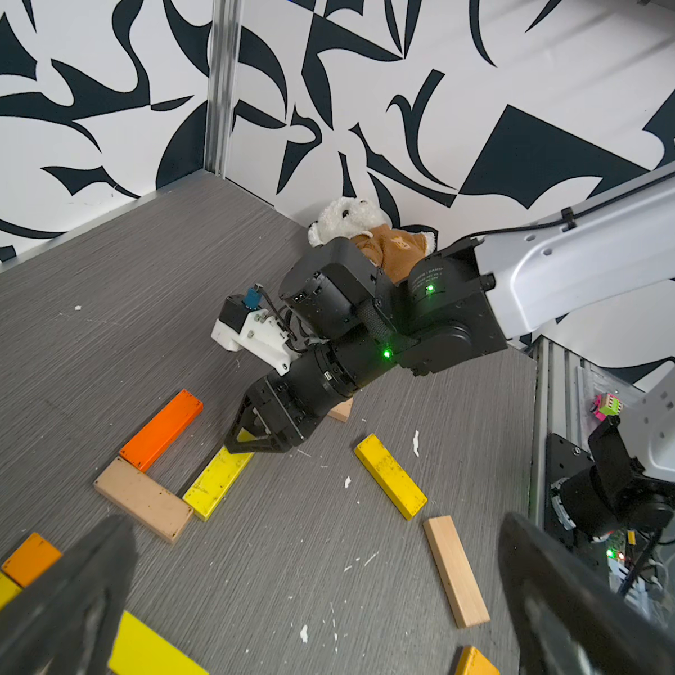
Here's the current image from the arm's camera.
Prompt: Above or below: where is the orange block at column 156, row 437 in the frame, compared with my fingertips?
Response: Above

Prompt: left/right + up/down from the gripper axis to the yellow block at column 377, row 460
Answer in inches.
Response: Right 3.3in; down 9.5in

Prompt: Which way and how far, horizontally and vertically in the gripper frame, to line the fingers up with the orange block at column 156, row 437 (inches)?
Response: Left 6.1in; down 7.3in

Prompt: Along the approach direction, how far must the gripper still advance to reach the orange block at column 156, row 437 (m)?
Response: 0.236m

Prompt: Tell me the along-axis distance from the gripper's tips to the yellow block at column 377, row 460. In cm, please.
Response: 26.2cm

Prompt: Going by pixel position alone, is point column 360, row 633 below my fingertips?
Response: Yes

